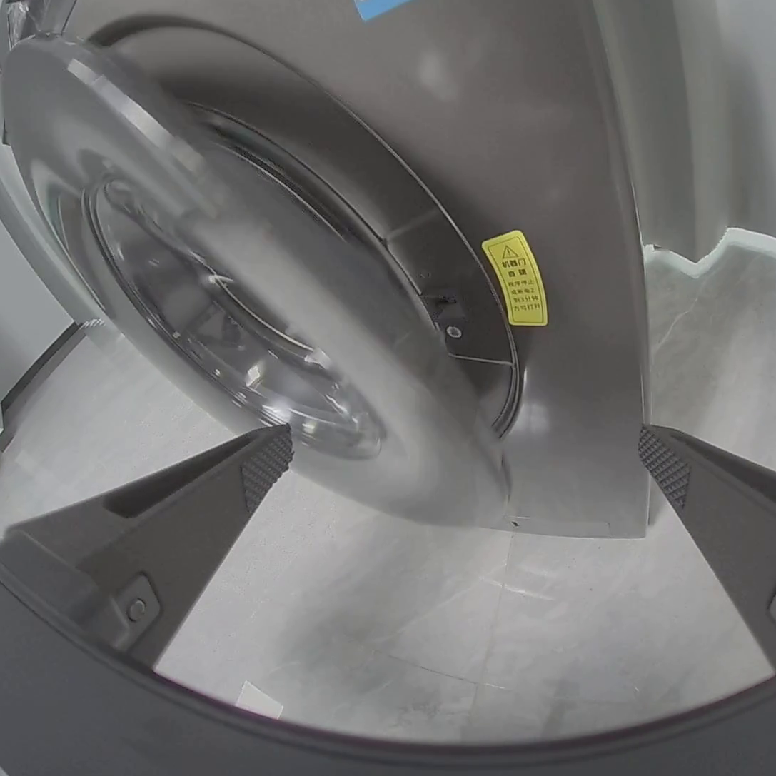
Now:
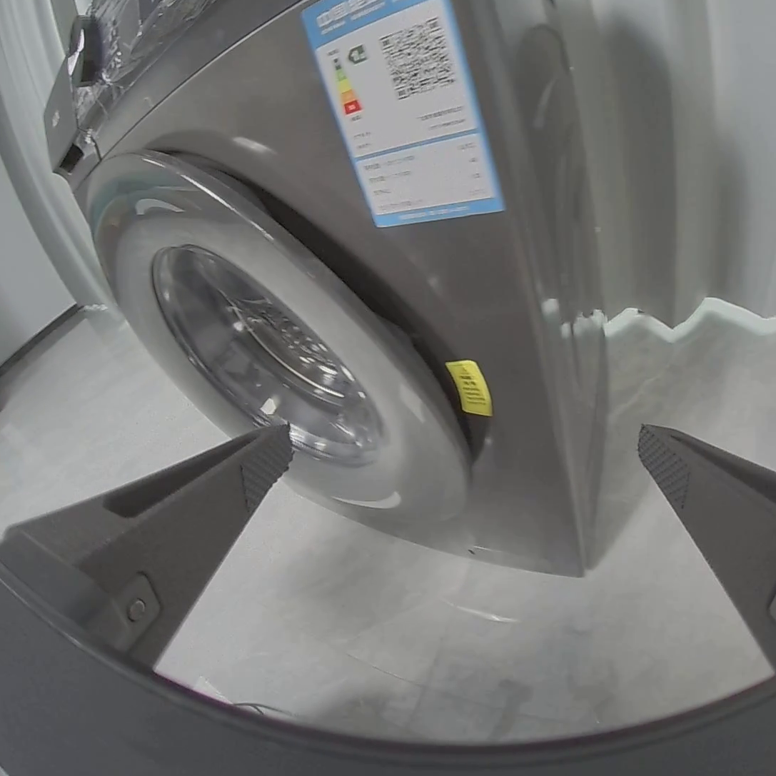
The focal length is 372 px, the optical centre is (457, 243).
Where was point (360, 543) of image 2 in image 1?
[387, 529]
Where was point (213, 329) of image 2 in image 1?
[183, 291]
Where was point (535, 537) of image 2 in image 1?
[593, 496]
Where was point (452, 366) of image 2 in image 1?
[491, 247]
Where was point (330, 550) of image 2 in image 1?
[354, 540]
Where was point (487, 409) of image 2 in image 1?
[540, 313]
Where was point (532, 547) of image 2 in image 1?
[588, 510]
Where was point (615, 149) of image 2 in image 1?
[618, 66]
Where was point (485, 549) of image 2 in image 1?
[530, 519]
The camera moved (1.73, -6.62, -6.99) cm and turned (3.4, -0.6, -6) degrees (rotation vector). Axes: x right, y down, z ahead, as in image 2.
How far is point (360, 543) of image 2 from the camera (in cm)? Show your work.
Match in image 1: (387, 529)
Lens distortion: too large to triangulate
Depth by eye ≈ 56.7 cm
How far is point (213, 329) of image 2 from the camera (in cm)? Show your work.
Match in image 1: (183, 291)
Lens distortion: too large to triangulate
Depth by eye ≈ 43.5 cm
